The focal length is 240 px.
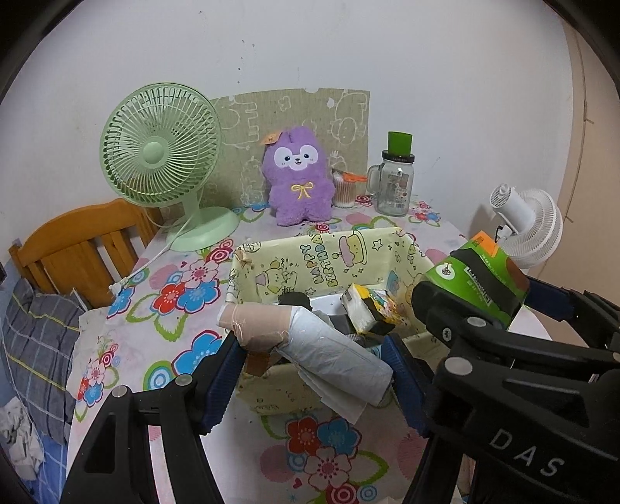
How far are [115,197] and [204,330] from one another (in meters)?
0.516

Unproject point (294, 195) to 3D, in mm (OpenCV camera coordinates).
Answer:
(-35, -149, 450)

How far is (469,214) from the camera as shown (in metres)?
0.699

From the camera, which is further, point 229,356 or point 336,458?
point 336,458

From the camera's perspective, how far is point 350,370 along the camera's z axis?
3.67 inches

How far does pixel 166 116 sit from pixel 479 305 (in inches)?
16.19

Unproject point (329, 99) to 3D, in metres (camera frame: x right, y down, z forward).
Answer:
(0.038, -0.398, 0.446)

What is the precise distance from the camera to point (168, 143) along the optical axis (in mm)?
267

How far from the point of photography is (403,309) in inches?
10.38

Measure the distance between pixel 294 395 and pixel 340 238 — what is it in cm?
17.1

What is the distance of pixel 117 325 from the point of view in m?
0.278

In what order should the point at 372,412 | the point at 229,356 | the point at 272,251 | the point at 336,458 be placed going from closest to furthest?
1. the point at 229,356
2. the point at 336,458
3. the point at 372,412
4. the point at 272,251

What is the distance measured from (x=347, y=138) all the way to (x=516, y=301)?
540 mm

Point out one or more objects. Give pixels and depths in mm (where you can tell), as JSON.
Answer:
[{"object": "purple plush toy", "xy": [298, 182], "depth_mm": 446}, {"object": "floral table", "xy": [174, 295], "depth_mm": 331}, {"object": "green desk fan", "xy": [162, 155], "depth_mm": 273}, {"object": "white fan", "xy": [530, 225]}, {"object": "wooden chair", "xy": [81, 244]}, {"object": "yellow patterned box", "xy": [321, 252], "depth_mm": 267}]

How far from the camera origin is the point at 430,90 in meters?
0.437

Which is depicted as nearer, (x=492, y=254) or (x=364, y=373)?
(x=364, y=373)

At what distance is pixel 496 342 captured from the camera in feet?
0.165

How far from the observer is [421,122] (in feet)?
1.628
